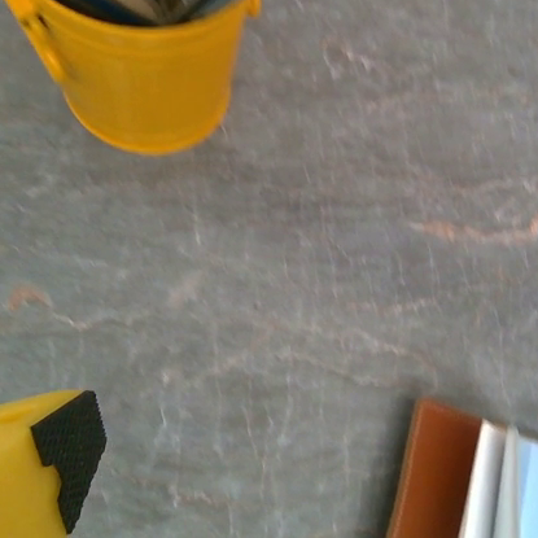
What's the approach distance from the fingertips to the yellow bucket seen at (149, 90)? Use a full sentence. The forward offset of the yellow bucket from the gripper's fingertips along the tool axis is 15.8 centimeters.
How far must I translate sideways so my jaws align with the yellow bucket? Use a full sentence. Measured left/right from the fingertips, the yellow bucket sits 8.9 centimeters to the left.
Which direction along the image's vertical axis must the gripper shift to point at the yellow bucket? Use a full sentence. In the wrist camera frame, the gripper points at the yellow bucket by going up.
